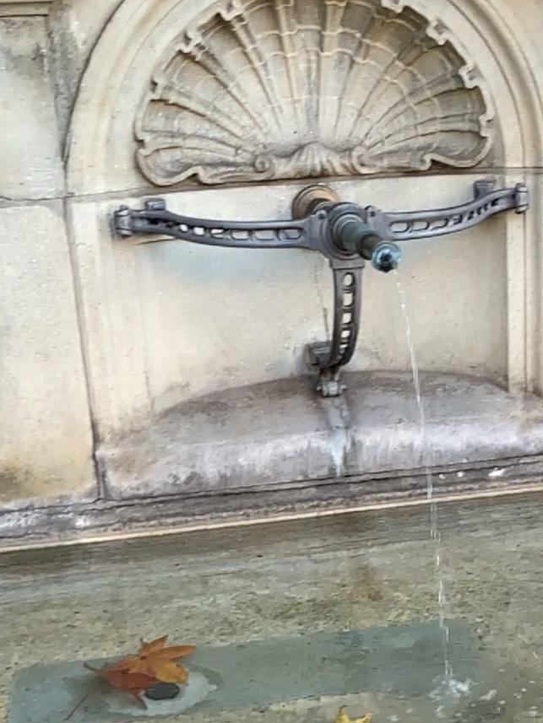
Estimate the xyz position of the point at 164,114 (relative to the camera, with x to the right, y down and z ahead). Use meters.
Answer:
(-0.19, -0.44, 2.49)

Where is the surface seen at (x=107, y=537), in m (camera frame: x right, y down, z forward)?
(-0.31, 0.34, 2.56)

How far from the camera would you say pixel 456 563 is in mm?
2663

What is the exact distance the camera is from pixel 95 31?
7.82 feet

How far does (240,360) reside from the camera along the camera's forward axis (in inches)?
103

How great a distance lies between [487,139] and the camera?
99.8 inches

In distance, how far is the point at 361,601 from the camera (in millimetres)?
2622

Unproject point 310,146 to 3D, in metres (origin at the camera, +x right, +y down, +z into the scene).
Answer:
(0.08, -0.40, 2.58)

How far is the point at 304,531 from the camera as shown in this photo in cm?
262

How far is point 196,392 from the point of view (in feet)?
8.53

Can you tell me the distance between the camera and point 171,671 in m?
2.59

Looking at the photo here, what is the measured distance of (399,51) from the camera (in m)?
2.54
